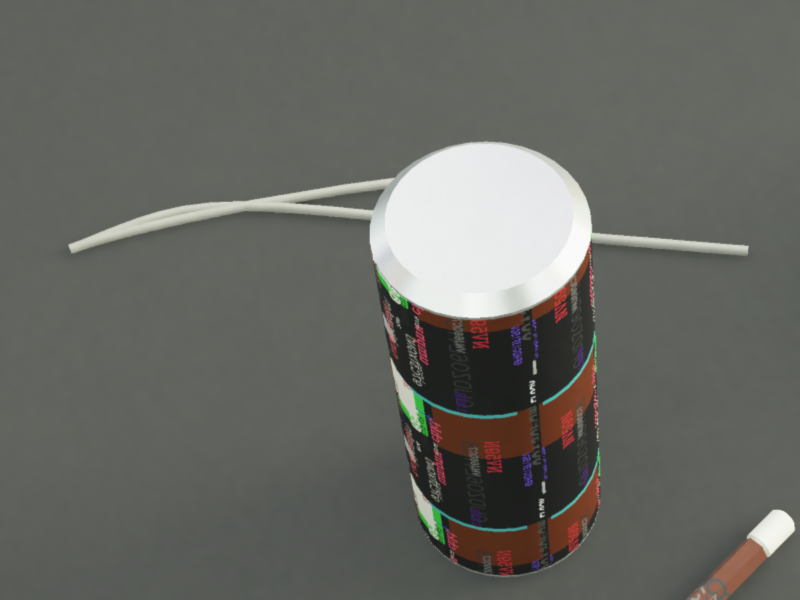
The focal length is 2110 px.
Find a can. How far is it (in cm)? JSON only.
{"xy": [493, 352], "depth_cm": 50.0}
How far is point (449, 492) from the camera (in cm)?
56.0
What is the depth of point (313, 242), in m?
0.67
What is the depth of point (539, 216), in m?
0.50
